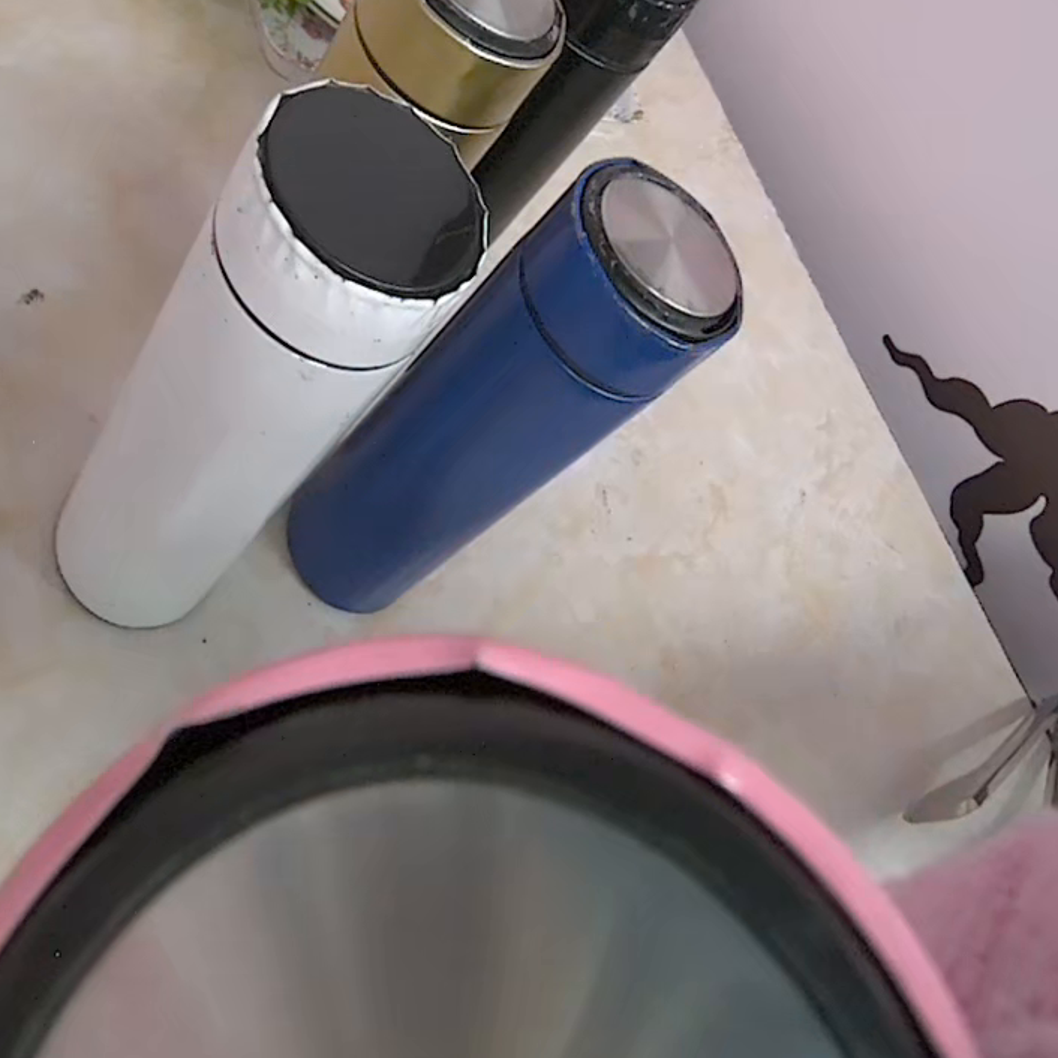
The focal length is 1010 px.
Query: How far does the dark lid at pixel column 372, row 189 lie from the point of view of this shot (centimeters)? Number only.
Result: 24.1
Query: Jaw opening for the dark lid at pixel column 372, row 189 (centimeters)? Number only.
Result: 6.0
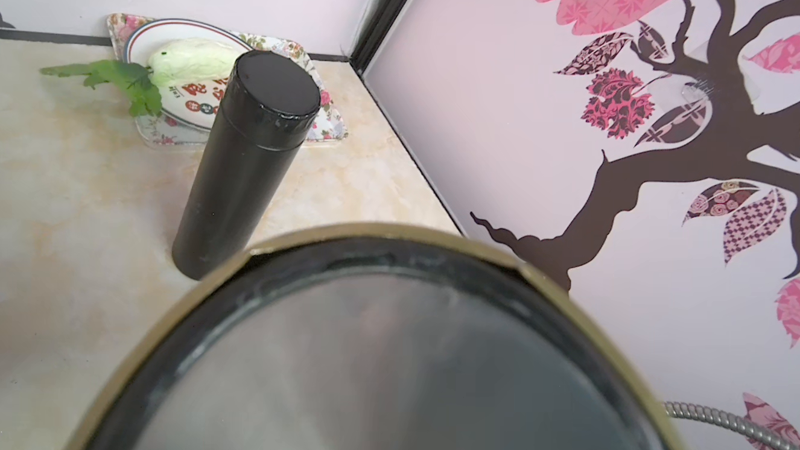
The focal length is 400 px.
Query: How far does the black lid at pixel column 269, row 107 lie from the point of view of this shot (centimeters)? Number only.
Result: 26.0
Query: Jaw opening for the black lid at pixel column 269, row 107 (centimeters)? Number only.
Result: 5.9
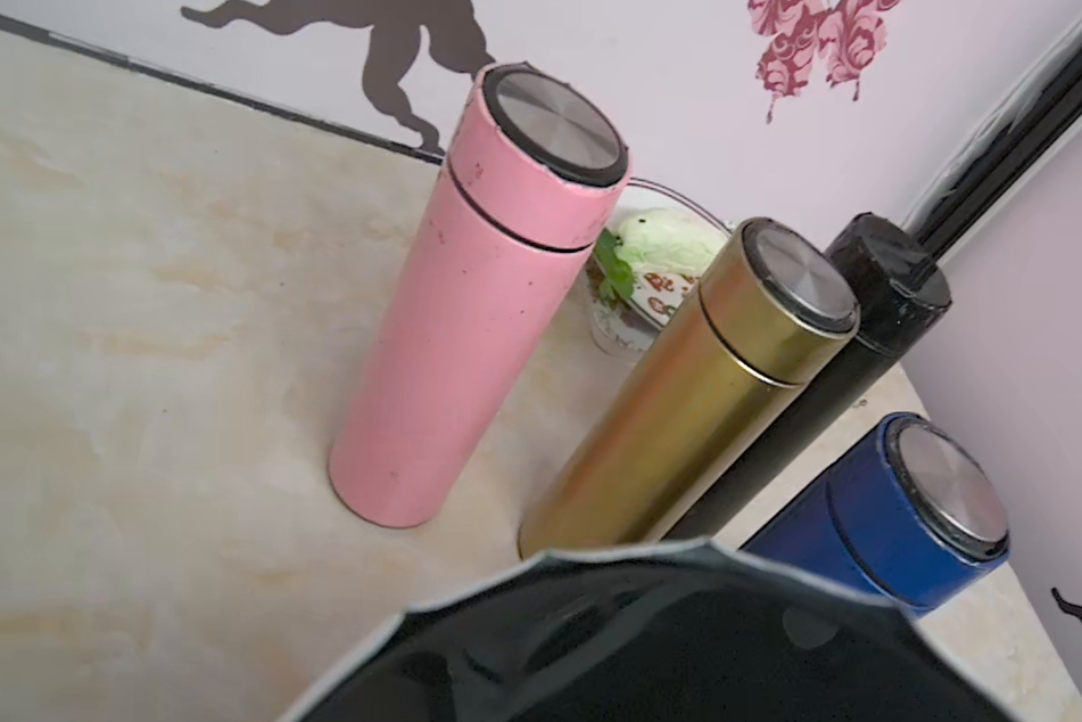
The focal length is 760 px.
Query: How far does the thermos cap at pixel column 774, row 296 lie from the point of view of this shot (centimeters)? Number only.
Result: 29.0
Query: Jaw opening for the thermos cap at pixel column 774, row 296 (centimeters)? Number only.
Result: 5.8
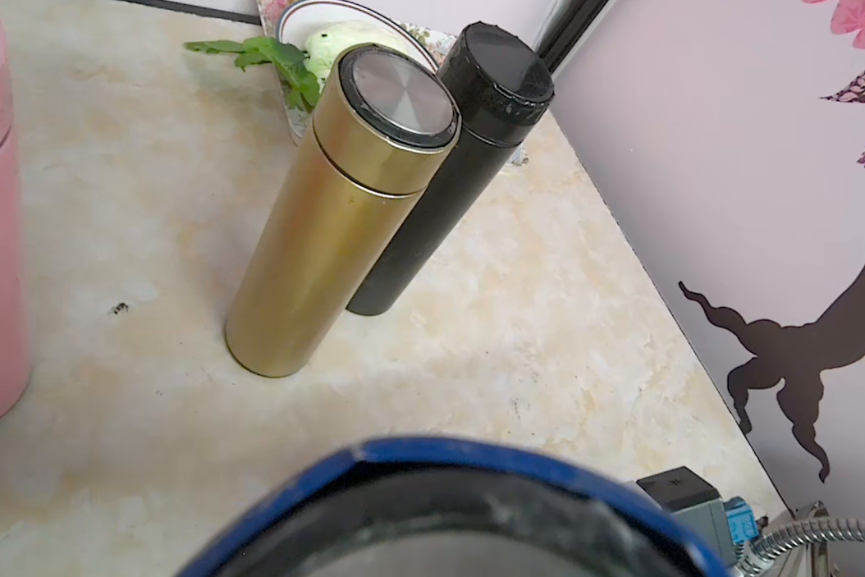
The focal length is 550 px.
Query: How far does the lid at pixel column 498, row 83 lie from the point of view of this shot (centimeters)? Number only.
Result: 28.7
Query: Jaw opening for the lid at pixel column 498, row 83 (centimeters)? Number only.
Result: 5.9
